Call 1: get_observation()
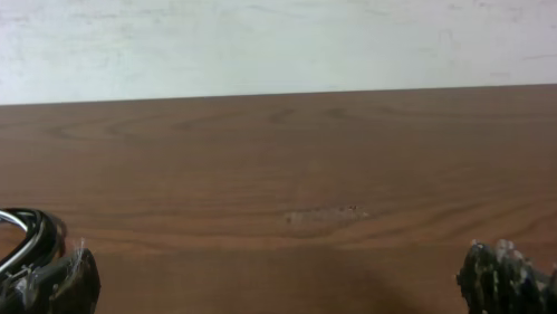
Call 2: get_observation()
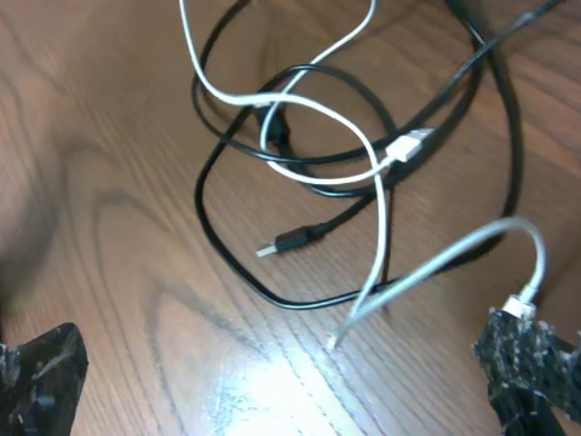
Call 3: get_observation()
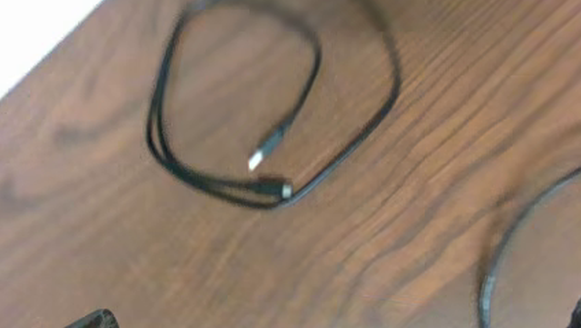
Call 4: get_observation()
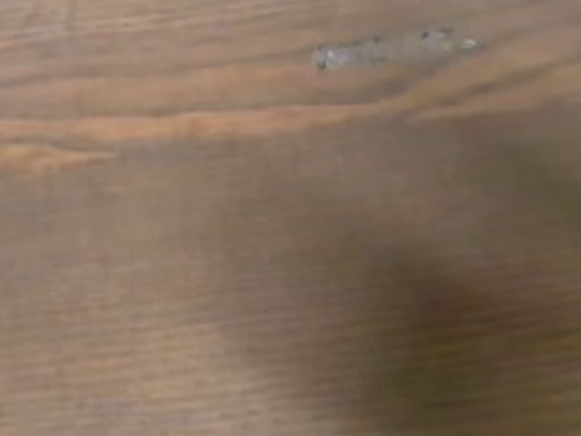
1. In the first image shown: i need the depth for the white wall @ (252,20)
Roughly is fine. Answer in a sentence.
Looking through the camera, the white wall @ (252,20) is about 551 mm away.
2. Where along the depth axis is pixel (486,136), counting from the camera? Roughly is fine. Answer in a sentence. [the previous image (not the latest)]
The camera sees pixel (486,136) at a depth of 288 mm.
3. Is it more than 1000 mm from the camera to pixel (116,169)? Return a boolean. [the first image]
false
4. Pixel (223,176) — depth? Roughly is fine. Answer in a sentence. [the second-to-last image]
The distance between the lens and pixel (223,176) is 337 mm.
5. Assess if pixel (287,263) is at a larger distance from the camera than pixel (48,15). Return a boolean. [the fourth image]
false
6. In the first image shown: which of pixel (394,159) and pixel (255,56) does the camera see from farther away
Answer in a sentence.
Out of pixel (394,159) and pixel (255,56), the one further from the camera is pixel (255,56).
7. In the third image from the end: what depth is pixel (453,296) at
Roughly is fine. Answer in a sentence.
Pixel (453,296) lies at roughly 202 mm from the camera.
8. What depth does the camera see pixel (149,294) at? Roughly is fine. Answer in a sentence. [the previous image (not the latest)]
By my estimate, pixel (149,294) is 341 mm from the camera.
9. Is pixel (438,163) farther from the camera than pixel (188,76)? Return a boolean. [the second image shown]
false
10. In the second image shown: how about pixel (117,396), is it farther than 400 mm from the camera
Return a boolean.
false
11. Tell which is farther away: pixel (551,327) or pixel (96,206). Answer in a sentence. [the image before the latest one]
Comparing pixel (96,206) and pixel (551,327), the more distant object is pixel (96,206).
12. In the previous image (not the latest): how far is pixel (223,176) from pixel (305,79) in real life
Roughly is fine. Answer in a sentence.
The distance from pixel (305,79) to pixel (223,176) is 93 mm.
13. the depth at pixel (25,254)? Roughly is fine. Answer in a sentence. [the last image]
The distance from the camera to pixel (25,254) is 338 mm.
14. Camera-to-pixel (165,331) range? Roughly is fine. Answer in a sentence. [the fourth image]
The range from the camera to pixel (165,331) is 313 mm.
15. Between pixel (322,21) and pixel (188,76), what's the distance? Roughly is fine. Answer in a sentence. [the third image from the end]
The Euclidean distance from pixel (322,21) to pixel (188,76) measures 123 mm.
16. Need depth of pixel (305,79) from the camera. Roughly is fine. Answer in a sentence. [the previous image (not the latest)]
The range from the camera to pixel (305,79) is 330 mm.
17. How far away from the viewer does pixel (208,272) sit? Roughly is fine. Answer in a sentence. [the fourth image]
The depth of pixel (208,272) is 324 mm.
